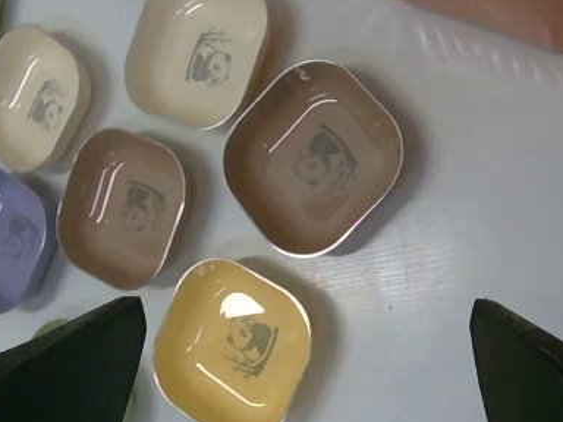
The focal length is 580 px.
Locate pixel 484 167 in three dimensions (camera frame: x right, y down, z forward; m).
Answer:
(0.158, -0.034, 0.438)

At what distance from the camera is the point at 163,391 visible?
51.5 centimetres

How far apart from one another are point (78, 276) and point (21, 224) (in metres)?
0.104

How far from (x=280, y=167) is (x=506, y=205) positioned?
199mm

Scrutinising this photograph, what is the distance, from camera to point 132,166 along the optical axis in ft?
1.961

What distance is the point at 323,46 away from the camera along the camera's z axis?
0.514 m

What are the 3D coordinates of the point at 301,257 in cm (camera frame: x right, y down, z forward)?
(1.7, 3.8, 47.6)

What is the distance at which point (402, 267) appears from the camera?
0.460 metres

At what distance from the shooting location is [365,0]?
49.9 cm

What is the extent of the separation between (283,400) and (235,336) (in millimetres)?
75

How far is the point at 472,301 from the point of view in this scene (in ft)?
1.415

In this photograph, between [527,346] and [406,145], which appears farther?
[406,145]

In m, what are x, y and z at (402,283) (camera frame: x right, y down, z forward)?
(0.098, 0.059, 0.458)

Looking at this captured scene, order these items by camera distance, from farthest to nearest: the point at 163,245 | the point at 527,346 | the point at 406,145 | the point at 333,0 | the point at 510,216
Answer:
the point at 163,245 → the point at 333,0 → the point at 406,145 → the point at 510,216 → the point at 527,346

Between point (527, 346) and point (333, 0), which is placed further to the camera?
point (333, 0)

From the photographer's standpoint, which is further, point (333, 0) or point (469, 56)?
point (333, 0)

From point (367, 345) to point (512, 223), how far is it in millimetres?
152

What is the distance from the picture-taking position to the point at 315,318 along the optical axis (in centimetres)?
49.1

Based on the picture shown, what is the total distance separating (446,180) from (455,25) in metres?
0.126

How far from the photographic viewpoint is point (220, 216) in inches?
21.45

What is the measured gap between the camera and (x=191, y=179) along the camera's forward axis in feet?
1.849

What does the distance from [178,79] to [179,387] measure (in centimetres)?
29.6

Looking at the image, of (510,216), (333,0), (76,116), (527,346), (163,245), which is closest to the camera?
(527,346)
